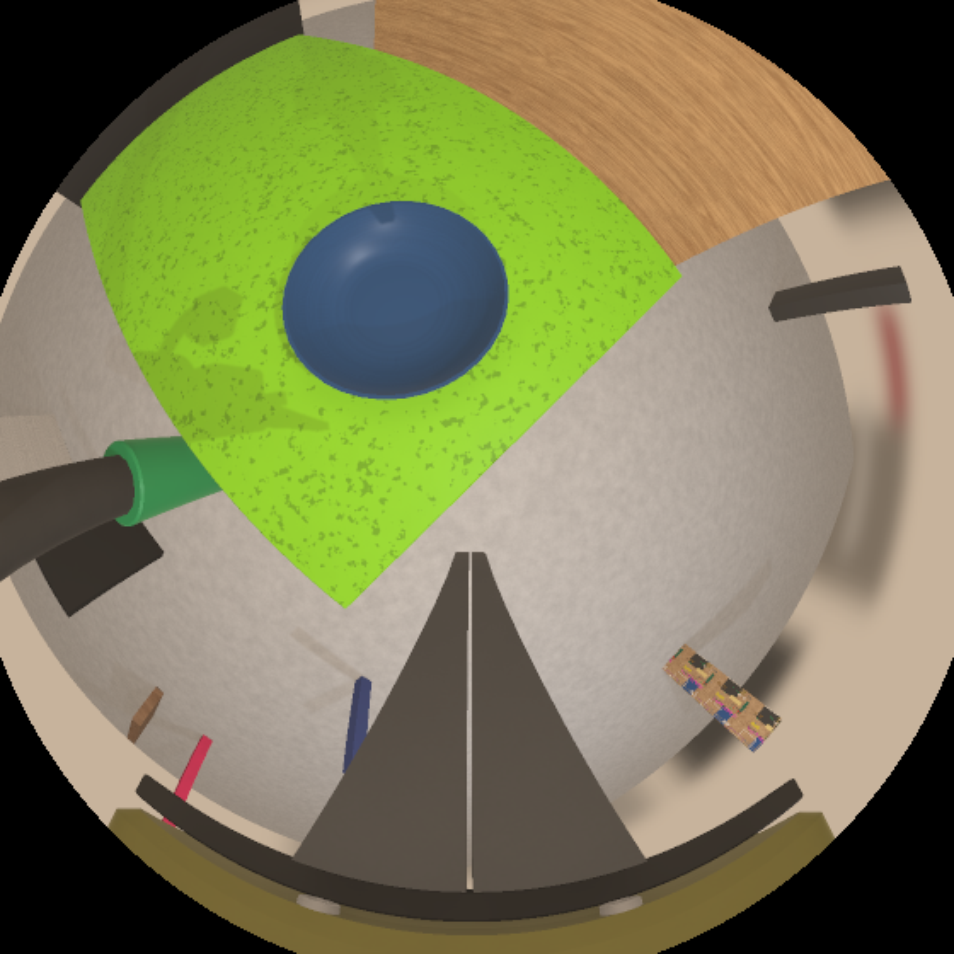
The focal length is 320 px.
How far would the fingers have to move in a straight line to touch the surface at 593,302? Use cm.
28
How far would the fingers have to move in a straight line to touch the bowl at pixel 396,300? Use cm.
22
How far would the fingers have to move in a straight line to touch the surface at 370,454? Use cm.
16
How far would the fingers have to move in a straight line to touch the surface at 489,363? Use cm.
19
